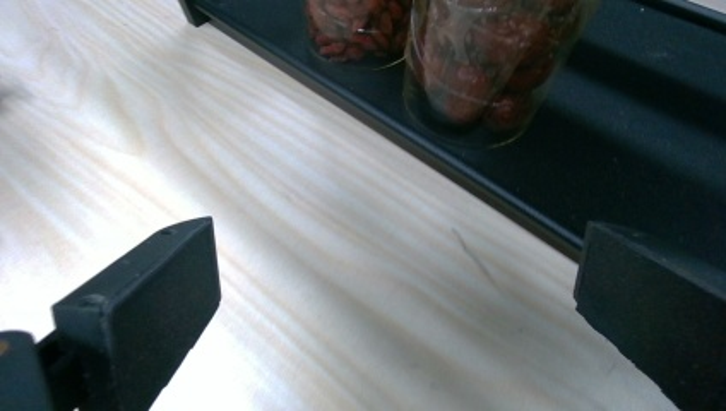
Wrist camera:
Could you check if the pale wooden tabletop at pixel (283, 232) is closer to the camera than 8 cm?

Nope

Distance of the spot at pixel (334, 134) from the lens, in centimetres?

About 19.5 cm

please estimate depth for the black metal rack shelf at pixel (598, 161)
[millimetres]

About 171 mm

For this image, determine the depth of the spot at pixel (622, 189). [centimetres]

About 16.3 cm

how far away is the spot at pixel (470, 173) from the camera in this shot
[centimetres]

About 16.6 cm

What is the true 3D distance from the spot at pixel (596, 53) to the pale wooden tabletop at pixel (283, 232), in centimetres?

About 19.9 cm

